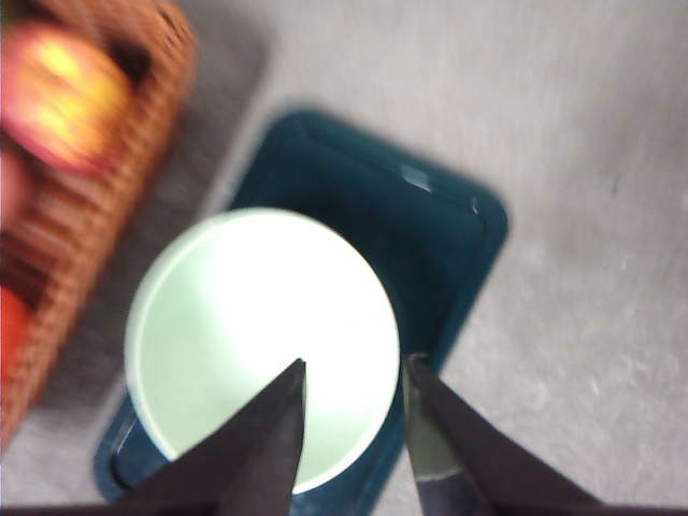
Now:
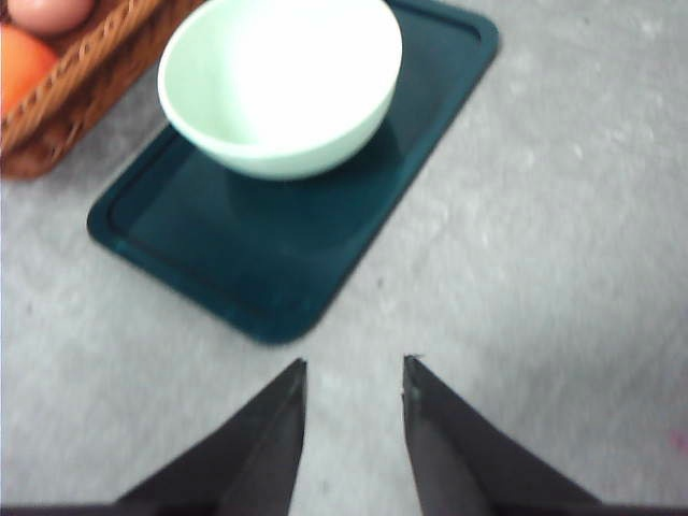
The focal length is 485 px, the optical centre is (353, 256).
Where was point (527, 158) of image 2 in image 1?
[537, 393]
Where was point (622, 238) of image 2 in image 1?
[631, 495]
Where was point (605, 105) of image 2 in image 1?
[627, 323]
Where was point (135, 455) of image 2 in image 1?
out of view
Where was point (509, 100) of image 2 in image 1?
[518, 313]
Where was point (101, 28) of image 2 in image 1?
[54, 318]
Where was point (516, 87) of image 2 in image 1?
[527, 294]
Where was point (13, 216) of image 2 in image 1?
[19, 454]
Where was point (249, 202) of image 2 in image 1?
hidden
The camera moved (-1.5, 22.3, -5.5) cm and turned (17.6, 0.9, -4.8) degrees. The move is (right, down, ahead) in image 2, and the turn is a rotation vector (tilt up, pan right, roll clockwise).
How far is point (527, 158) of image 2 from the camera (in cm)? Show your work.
Same point in image 1: (537, 393)
Lens distortion: small
With the camera's turn undone = (537, 393) rotated by (-17.6, -0.9, 4.8) degrees = (536, 592)
Disparity in y = 592 - 158 = 434 px
Pixels from centre = 592 - 256 = 336 px
Depth = (focal length · move down - pixels from centre · move ahead) / disparity = (485 · 22.3 - 336 · (-5.5)) / 434 = (10815.5 - (-1848)) / 434 = 12663.5 / 434 = 29.2 cm
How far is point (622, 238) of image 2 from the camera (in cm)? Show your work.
Same point in image 1: (631, 495)
Lens distortion: small
With the camera's turn undone = (631, 495) rotated by (-17.6, -0.9, 4.8) degrees = (656, 748)
Disparity in y = 748 - 238 = 510 px
Pixels from centre = 748 - 256 = 492 px
Depth = (focal length · move down - pixels from centre · move ahead) / disparity = (485 · 22.3 - 492 · (-5.5)) / 510 = (10815.5 - (-2706)) / 510 = 13521.5 / 510 = 26.5 cm
